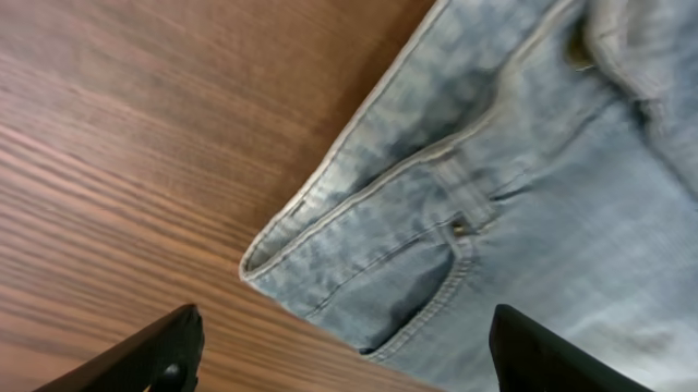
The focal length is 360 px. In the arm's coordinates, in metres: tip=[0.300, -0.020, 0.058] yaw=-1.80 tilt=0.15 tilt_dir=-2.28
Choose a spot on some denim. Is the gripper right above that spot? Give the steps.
Denim: at (497, 192)
Where the gripper would land: (327, 203)
Offset right in the picture ≈ 0.071 m
Offset up in the picture ≈ 0.005 m
Picture right, in the arm's axes = (cos(yaw), sin(yaw)) = (cos(-1.80), sin(-1.80)) = (-0.227, -0.974)
Picture up, in the arm's axes = (-sin(yaw), cos(yaw)) = (0.974, -0.227)
Move = offset right × picture right + offset up × picture up = 0.071 × (-0.227, -0.974) + 0.005 × (0.974, -0.227) = (-0.011, -0.070) m
Goal = tip + move = (0.300, -0.020) + (-0.011, -0.070) = (0.289, -0.090) m
Length of the move = √((-0.011)² + (-0.070)²) = 0.071 m
Lined up (within 0.02 m)? 0.071 ≥ 0.02, so no
